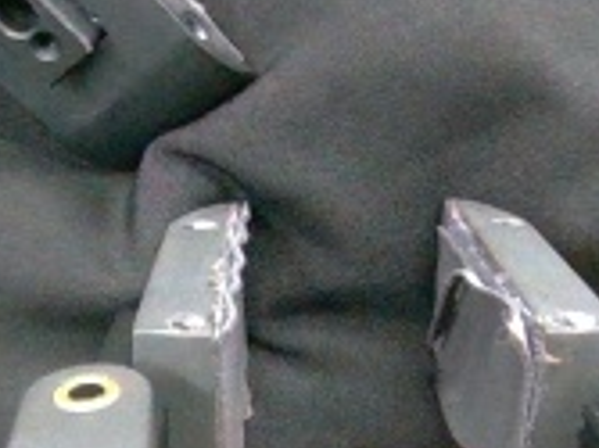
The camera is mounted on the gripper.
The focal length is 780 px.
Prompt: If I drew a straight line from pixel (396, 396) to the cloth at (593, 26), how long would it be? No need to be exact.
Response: Roughly 0.07 m.

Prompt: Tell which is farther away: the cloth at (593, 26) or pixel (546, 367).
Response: The cloth at (593, 26).

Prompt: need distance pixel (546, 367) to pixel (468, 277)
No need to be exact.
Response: Roughly 0.02 m.

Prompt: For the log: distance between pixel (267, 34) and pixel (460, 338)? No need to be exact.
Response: Roughly 0.07 m.

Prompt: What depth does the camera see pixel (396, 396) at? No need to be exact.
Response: Roughly 0.12 m.

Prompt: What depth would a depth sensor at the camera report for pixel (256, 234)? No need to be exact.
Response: Roughly 0.12 m.

